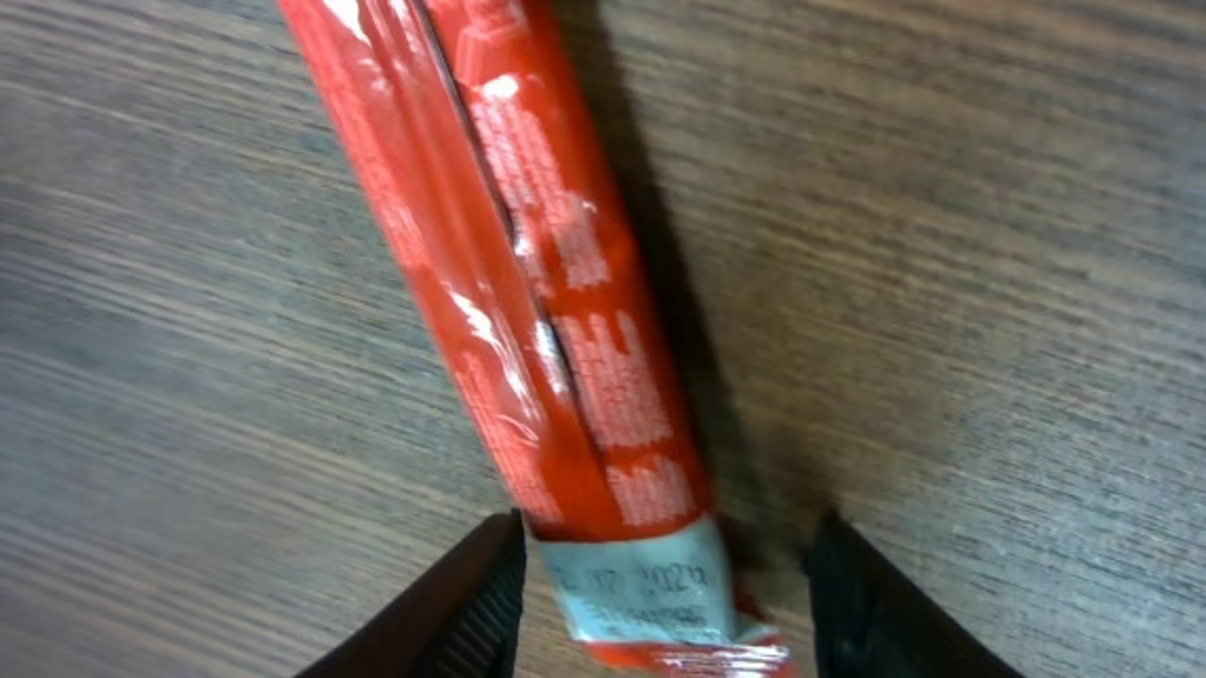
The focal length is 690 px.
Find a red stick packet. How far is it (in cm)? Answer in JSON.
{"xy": [413, 5], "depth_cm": 6.8}
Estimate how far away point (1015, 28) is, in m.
0.065
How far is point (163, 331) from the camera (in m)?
0.107
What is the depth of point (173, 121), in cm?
9.1
